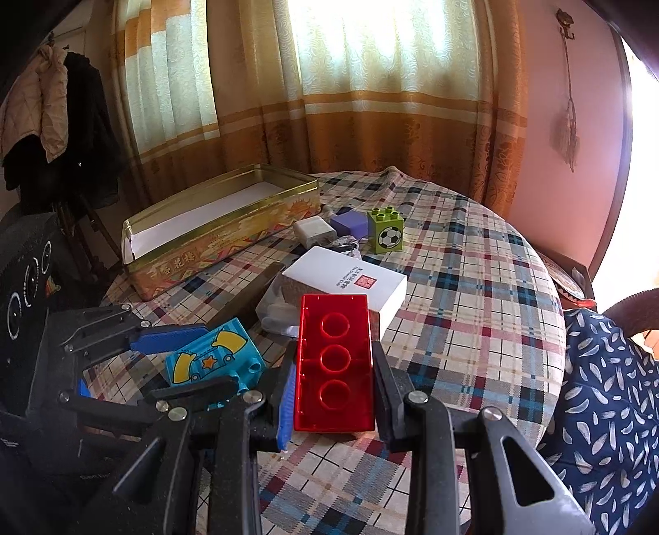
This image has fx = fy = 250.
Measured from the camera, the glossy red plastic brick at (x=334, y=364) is 10.3 cm away.
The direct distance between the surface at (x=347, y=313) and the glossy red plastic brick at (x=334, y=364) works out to 2.4 cm.
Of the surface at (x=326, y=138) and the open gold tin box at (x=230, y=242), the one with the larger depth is the surface at (x=326, y=138).
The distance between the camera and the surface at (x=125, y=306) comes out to 14.0 cm.
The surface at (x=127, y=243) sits 28.7 cm from the camera.
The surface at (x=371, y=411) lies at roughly 9.0 cm from the camera.
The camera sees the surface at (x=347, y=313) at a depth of 11.4 cm.
